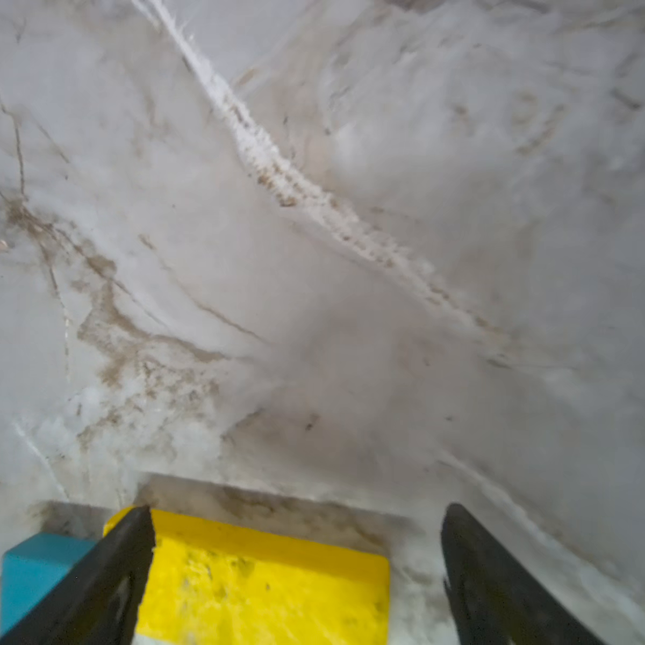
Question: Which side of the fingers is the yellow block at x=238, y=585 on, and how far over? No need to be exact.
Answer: Left by 2 cm.

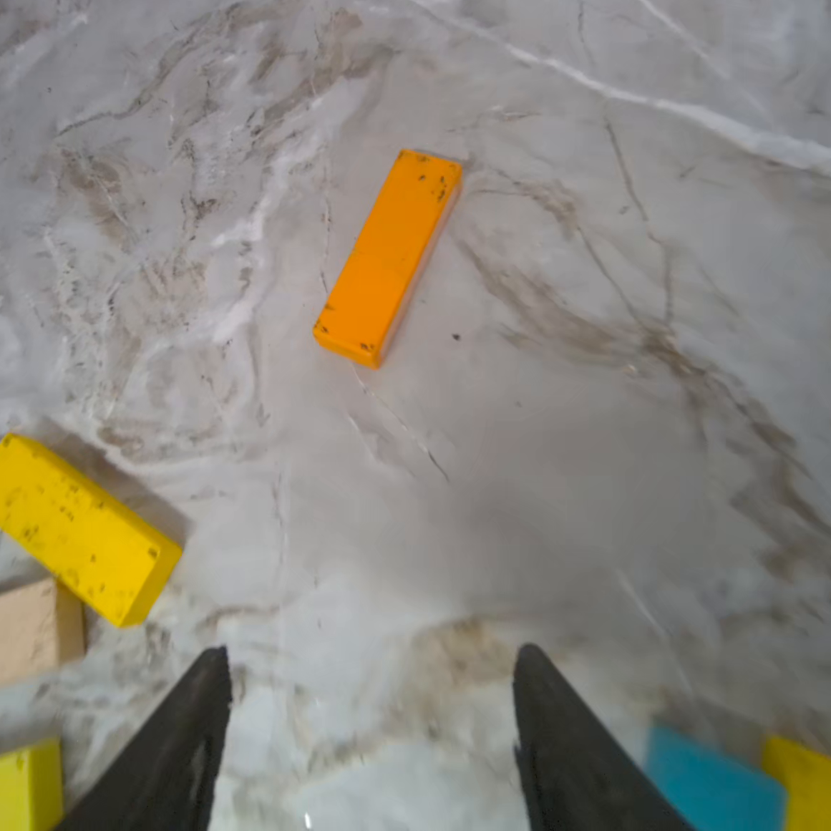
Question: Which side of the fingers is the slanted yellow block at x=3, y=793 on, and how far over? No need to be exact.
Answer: Left by 12 cm.

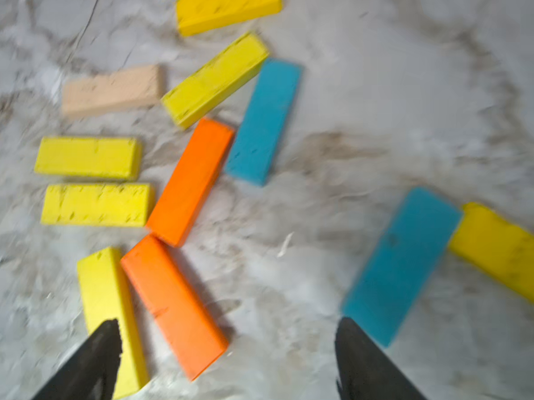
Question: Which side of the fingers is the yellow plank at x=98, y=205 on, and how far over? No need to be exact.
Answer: Left by 10 cm.

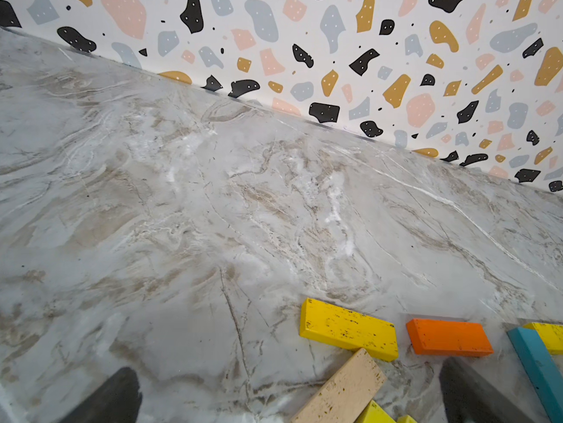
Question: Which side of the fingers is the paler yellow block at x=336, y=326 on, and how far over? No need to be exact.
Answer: Right by 5 cm.

